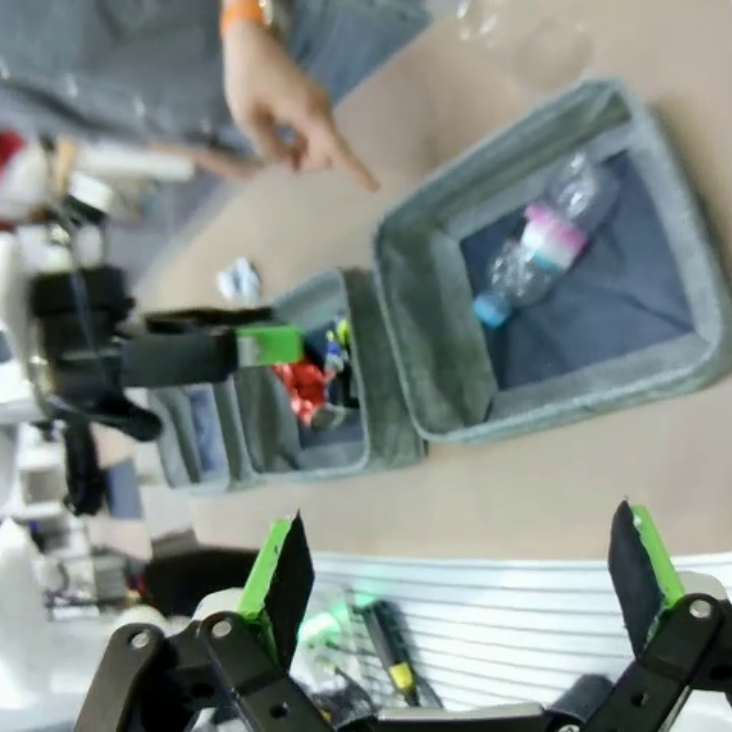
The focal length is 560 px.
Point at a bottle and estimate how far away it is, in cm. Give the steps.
Pixel: (580, 194)
Edges: (523, 230), (570, 266)
Size in pixels = √((570 - 523)² + (266 - 230)²) = 59 px
Actual size ≈ 4.8 cm
Distance = focal length × actual size / size in pixels = 560 × 4.8 / 59 = 45.6 cm
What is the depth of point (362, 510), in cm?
70.0
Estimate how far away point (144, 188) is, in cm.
374.5
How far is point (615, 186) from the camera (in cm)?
41.9
